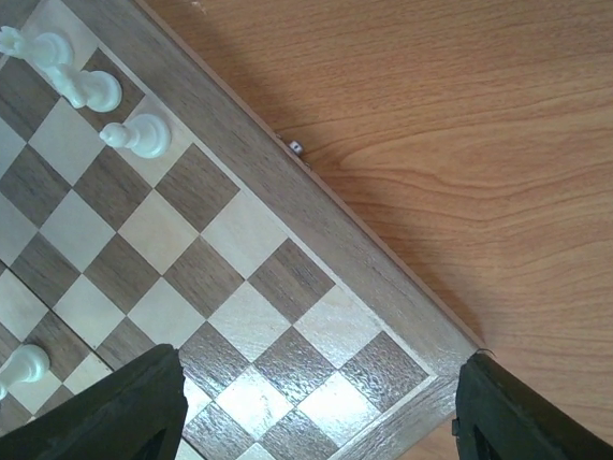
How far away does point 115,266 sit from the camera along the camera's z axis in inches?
8.30

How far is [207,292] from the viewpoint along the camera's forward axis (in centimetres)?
20.6

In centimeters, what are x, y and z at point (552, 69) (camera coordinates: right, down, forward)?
(11.2, -7.3, 18.5)

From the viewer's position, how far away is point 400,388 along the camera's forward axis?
0.652 feet

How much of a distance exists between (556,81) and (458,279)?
0.103 metres

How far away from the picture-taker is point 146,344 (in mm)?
216

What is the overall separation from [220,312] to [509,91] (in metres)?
0.171

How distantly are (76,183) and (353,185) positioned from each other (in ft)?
0.444

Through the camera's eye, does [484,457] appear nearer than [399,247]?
Yes

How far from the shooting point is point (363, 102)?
20.1 cm

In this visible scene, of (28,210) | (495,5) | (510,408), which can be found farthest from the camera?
(28,210)

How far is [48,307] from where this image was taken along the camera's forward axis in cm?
22.2

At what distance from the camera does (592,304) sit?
0.201 meters

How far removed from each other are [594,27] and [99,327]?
275 millimetres

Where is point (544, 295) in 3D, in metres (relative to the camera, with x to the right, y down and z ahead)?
(0.118, 0.032, 0.204)

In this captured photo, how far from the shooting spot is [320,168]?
0.211 meters

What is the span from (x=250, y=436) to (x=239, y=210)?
0.117 m

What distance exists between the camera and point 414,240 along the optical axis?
0.687 ft

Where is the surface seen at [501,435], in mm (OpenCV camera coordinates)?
(33, 35, 71)

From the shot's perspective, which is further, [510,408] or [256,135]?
[256,135]

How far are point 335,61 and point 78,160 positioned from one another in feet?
0.434

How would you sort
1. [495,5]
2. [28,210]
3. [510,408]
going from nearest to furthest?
[510,408], [495,5], [28,210]
